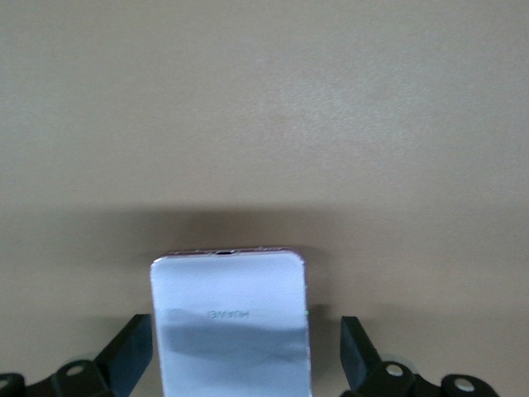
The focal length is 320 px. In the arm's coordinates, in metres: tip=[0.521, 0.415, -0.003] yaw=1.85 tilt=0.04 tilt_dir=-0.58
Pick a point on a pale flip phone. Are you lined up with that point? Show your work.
Pale flip phone: pixel (231, 322)
Spot straight below the gripper: (246, 323)
Error right in the picture ≈ -0.005 m
Error up in the picture ≈ 0.013 m
Picture right, in the arm's axes = (cos(yaw), sin(yaw)) = (cos(1.85), sin(1.85)) = (-0.276, 0.961)
Picture up, in the arm's axes = (-sin(yaw), cos(yaw)) = (-0.961, -0.276)
Move = error right * picture right + error up * picture up = -0.005 * (-0.276, 0.961) + 0.013 * (-0.961, -0.276) = (-0.011, -0.008) m
Target = tip + move = (0.521, 0.415) + (-0.011, -0.008) = (0.510, 0.407) m
Distance to move = sqrt((-0.011)^2 + (-0.008)^2) = 0.014 m
Lined up (within 0.02 m)? 0.014 < 0.02, so yes
